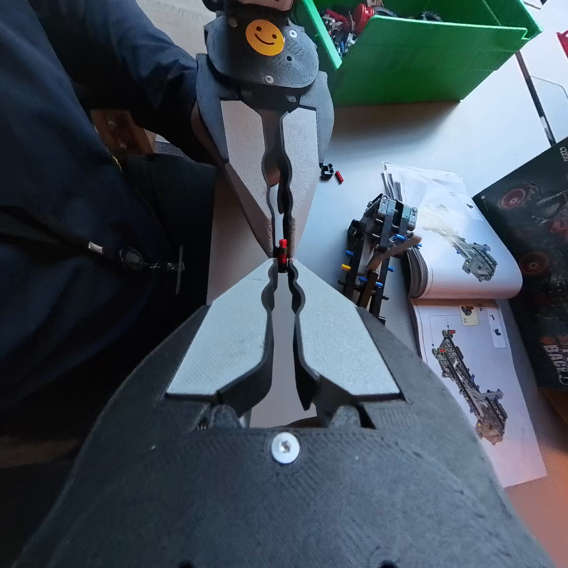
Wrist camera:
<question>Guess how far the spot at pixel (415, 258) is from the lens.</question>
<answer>Maybe 267 millimeters.</answer>
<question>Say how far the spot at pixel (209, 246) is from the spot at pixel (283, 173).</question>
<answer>Approximately 270 millimeters.</answer>
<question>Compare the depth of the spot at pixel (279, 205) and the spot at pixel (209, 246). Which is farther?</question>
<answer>the spot at pixel (209, 246)</answer>
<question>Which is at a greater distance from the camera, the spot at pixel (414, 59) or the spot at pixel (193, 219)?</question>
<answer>Farther: the spot at pixel (193, 219)</answer>
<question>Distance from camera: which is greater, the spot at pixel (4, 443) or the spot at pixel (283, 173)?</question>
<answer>The spot at pixel (4, 443) is deeper.</answer>
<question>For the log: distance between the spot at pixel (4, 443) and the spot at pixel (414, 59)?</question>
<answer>Best guess: 708 millimeters.</answer>
